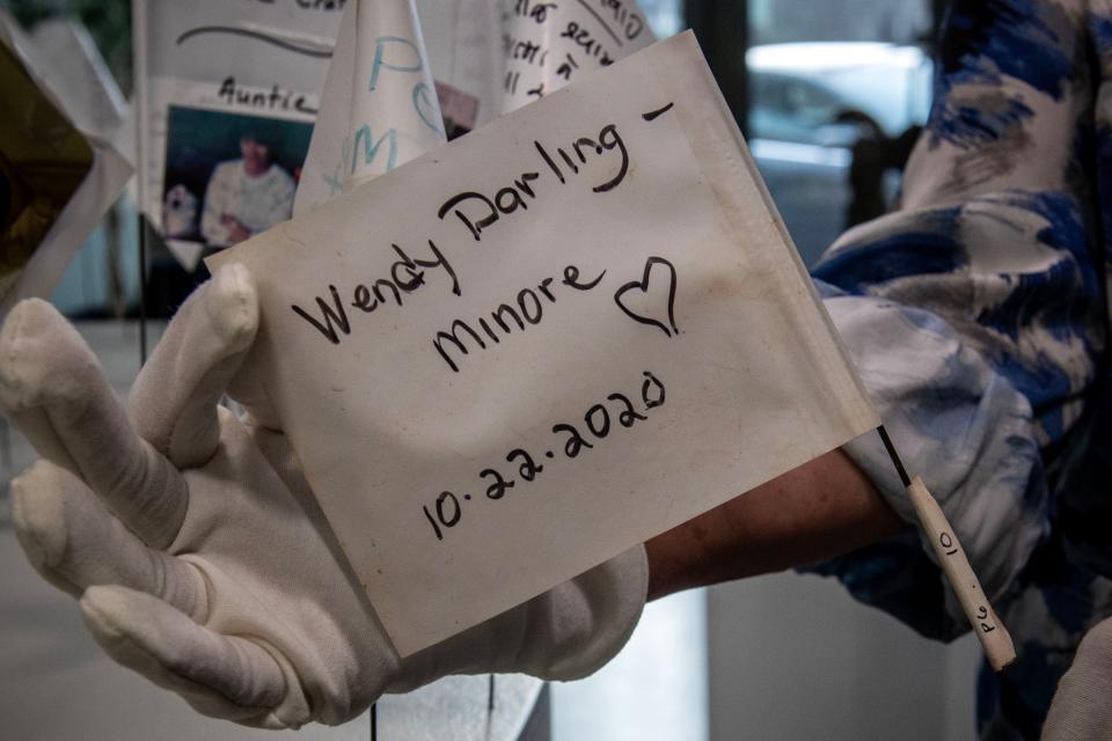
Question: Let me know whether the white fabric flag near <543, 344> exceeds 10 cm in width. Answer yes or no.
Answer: yes

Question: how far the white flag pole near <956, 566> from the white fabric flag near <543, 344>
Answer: 16.0 cm

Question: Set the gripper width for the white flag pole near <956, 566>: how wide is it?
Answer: 0.9 cm

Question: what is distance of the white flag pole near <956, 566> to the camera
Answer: 54.7 cm

